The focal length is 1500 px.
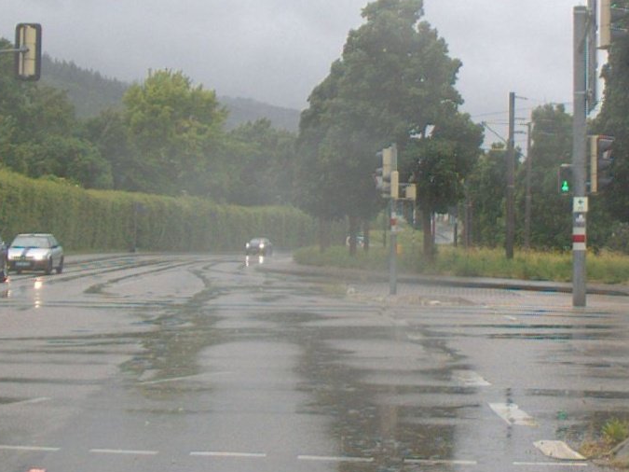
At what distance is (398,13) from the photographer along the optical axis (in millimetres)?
53781

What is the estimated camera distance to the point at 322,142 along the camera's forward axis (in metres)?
63.7

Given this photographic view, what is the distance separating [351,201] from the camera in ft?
209

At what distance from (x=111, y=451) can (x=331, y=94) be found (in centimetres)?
5471

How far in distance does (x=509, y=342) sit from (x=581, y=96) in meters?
12.9

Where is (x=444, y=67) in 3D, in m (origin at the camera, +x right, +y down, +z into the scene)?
(4.53, -5.61, 52.58)

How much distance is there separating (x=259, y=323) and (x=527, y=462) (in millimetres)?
13964

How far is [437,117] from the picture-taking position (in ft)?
173

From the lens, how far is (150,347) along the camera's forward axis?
61.7 feet

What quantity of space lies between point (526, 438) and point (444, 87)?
139ft

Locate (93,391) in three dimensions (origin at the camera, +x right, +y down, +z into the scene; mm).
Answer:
(-2041, 1363, 13899)

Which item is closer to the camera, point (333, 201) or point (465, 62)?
point (465, 62)

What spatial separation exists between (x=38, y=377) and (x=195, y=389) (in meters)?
1.92

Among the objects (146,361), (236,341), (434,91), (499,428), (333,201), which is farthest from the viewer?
(333,201)

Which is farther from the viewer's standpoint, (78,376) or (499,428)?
(78,376)

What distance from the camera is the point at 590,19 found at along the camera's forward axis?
2905 centimetres

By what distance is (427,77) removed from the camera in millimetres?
55252

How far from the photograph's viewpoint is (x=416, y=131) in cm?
5592

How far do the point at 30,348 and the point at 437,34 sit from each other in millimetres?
36358

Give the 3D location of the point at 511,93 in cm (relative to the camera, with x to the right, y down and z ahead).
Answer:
(843, -580, 6444)

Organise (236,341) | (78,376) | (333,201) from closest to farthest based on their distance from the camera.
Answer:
(78,376)
(236,341)
(333,201)

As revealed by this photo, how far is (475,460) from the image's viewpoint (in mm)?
9911

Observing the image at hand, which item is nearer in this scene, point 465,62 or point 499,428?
point 499,428
